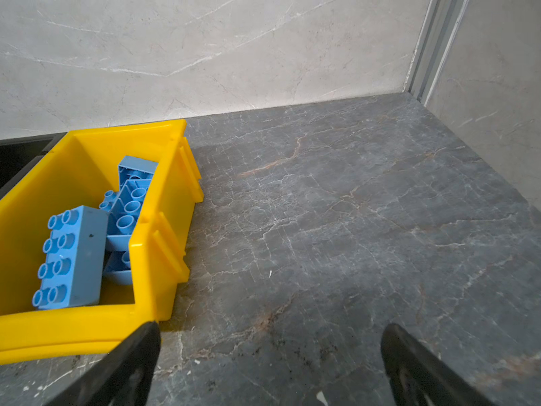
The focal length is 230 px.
[request] Tell me the along-axis distance from the gripper's tips to the blue brick at column 70, row 271.
[A] 11.3 cm [B] 5.5 cm [C] 23.2 cm
[reply] [B] 5.5 cm
[request] My fingers vs the blue brick at column 70, row 271: how far apart, left to right?
[A] left: 13.2 cm [B] right: 13.2 cm
[reply] [A] left: 13.2 cm
